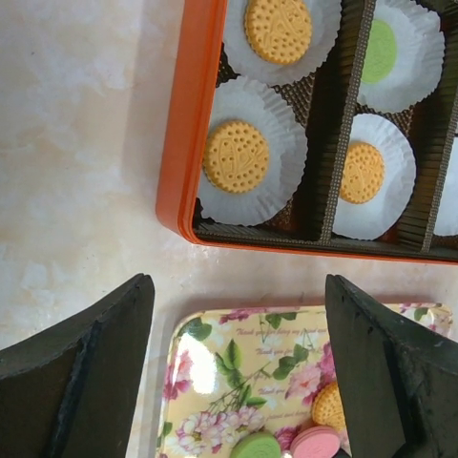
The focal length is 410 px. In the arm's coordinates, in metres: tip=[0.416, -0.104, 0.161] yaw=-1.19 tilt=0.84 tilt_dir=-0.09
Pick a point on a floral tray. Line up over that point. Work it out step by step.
Floral tray: pixel (252, 364)
Spot straight below the gripper: (141, 230)
Gap right in the picture ≈ 0.085 m
Gap up in the picture ≈ -0.113 m
Picture right, in the arm's axes = (cos(yaw), sin(yaw)) = (cos(-1.19), sin(-1.19)) = (0.372, -0.928)
Picture up, in the arm's axes = (-sin(yaw), cos(yaw)) = (0.928, 0.372)
Move = gap right × picture right + gap up × picture up = 0.085 × (0.372, -0.928) + (-0.113) × (0.928, 0.372) = (-0.073, -0.121) m
New position = tip + move = (0.416, -0.104) + (-0.073, -0.121) = (0.343, -0.225) m
Length of the move = √((-0.073)² + (-0.121)²) = 0.141 m
Lined up before the move (within 0.02 m)? 0.141 ≥ 0.02, so no
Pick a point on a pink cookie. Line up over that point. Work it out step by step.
Pink cookie: pixel (313, 438)
Spot straight below the gripper: (141, 230)
Gap right in the picture ≈ 0.138 m
Gap up in the picture ≈ -0.187 m
Picture right, in the arm's axes = (cos(yaw), sin(yaw)) = (cos(-1.19), sin(-1.19)) = (0.372, -0.928)
Picture up, in the arm's axes = (-sin(yaw), cos(yaw)) = (0.928, 0.372)
Move = gap right × picture right + gap up × picture up = 0.138 × (0.372, -0.928) + (-0.187) × (0.928, 0.372) = (-0.122, -0.198) m
New position = tip + move = (0.416, -0.104) + (-0.122, -0.198) = (0.294, -0.302) m
Length of the move = √((-0.122)² + (-0.198)²) = 0.233 m
Lined up before the move (within 0.02 m)? 0.233 ≥ 0.02, so no
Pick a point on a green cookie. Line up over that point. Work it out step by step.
Green cookie: pixel (381, 52)
Spot straight below the gripper: (141, 230)
Gap right in the picture ≈ 0.183 m
Gap up in the picture ≈ 0.130 m
Picture right, in the arm's axes = (cos(yaw), sin(yaw)) = (cos(-1.19), sin(-1.19)) = (0.372, -0.928)
Picture up, in the arm's axes = (-sin(yaw), cos(yaw)) = (0.928, 0.372)
Move = gap right × picture right + gap up × picture up = 0.183 × (0.372, -0.928) + 0.130 × (0.928, 0.372) = (0.189, -0.121) m
New position = tip + move = (0.416, -0.104) + (0.189, -0.121) = (0.605, -0.225) m
Length of the move = √(0.189² + (-0.121)²) = 0.224 m
Lined up before the move (within 0.02 m)? 0.224 ≥ 0.02, so no
